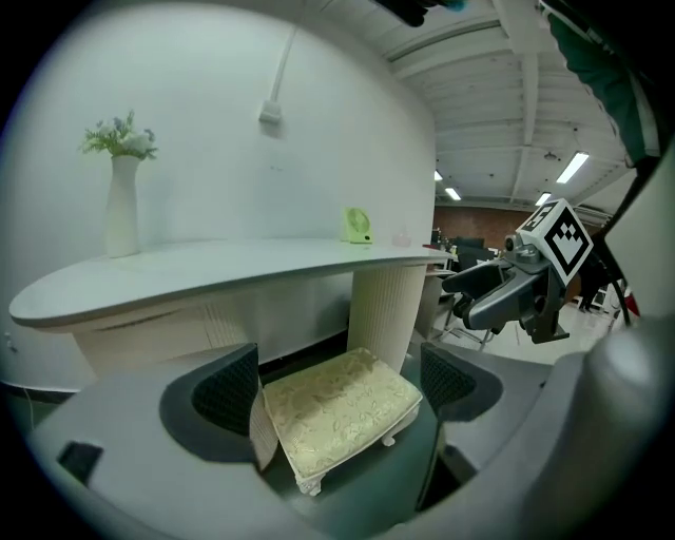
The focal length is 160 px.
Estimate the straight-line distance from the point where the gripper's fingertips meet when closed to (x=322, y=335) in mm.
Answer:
998

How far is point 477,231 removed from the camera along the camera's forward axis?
485.0 cm

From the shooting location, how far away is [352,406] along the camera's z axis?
0.30 metres

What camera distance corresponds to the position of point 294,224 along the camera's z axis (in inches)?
29.12

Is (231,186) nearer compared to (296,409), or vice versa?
(296,409)

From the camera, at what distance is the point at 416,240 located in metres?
1.61

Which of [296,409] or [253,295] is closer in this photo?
[296,409]

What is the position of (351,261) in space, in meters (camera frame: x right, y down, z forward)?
(0.019, -0.012, 0.257)

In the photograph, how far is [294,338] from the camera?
0.88 metres

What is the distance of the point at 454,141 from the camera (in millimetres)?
2003

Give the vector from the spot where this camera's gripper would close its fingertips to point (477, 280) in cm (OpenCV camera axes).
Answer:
(21.3, -3.5, 10.0)

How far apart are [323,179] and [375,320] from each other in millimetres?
727

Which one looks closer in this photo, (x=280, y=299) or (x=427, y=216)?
(x=280, y=299)

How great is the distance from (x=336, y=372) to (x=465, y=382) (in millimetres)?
432

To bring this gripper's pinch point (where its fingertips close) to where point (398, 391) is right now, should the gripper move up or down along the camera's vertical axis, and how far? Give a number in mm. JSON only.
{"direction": "down", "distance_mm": 265}

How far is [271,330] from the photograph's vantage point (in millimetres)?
767

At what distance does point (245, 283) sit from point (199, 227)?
0.58 m

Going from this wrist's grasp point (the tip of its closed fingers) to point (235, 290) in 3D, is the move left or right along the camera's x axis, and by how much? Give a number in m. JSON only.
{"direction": "left", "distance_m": 0.115}

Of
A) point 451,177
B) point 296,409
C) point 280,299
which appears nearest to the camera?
point 296,409

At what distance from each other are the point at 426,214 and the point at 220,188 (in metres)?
1.92

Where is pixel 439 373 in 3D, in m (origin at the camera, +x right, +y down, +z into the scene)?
(0.050, 0.053, 0.063)

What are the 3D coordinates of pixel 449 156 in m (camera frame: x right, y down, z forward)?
(2.295, -2.348, 2.530)

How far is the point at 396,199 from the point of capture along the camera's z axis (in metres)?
1.22

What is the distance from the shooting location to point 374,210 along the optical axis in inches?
42.35

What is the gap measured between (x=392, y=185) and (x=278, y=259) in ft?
4.06

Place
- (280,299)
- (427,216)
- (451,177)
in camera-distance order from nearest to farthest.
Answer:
1. (280,299)
2. (427,216)
3. (451,177)

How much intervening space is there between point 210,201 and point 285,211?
12.65 inches
